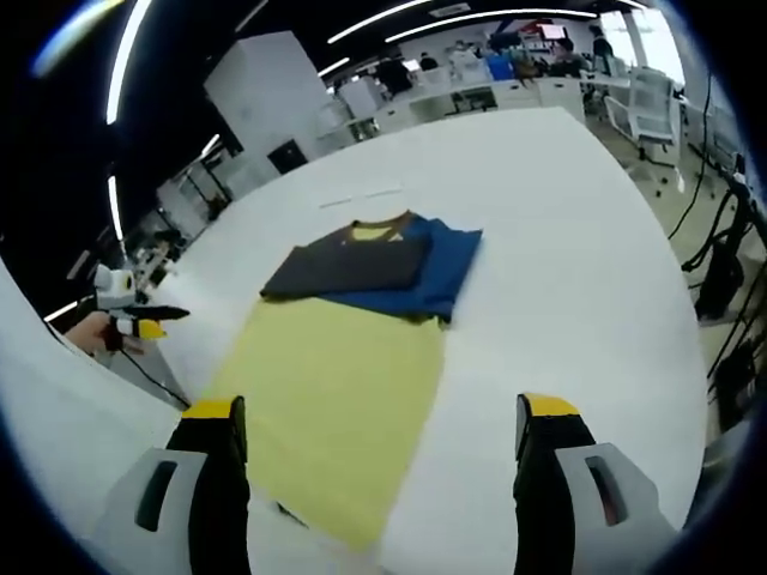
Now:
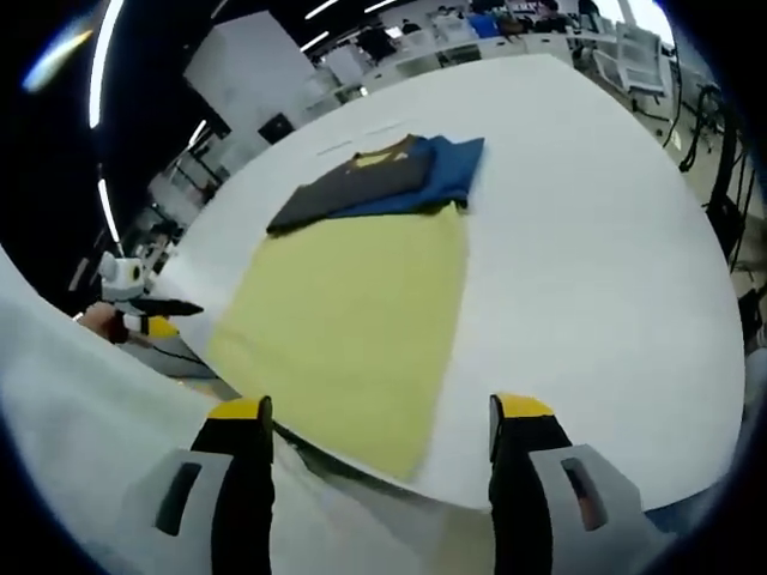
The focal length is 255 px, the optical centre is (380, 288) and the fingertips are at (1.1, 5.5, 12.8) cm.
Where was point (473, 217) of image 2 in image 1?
[455, 332]
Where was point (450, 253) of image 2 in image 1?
[425, 373]
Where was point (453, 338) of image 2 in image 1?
[414, 456]
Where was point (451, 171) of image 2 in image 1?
[441, 272]
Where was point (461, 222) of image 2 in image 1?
[442, 338]
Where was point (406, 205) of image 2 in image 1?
[393, 307]
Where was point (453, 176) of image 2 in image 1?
[443, 279]
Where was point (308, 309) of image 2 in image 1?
[292, 397]
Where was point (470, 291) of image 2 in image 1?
[436, 417]
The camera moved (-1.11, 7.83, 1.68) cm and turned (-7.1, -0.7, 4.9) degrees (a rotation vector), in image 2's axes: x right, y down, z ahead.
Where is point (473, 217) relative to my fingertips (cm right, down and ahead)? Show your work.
Same point in image 1: (455, 332)
Lens distortion: too large to triangulate
Depth by eye ~ 22.8 cm
Right of the camera ~ 9.1 cm
Down from the camera ~ -6.9 cm
From the fingertips = (right, down, depth) - fingertips = (9.1, -6.9, 22.8) - (1.1, 5.5, 12.8) = (8.0, -12.4, 10.0) cm
Between the fingers? no
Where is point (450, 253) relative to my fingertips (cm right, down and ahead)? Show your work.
Same point in image 1: (425, 373)
Lens distortion: too large to triangulate
Depth by eye ~ 21.9 cm
Right of the camera ~ 6.2 cm
Down from the camera ~ -3.1 cm
From the fingertips = (right, down, depth) - fingertips = (6.2, -3.1, 21.9) - (1.1, 5.5, 12.8) = (5.1, -8.6, 9.1) cm
Between the fingers? no
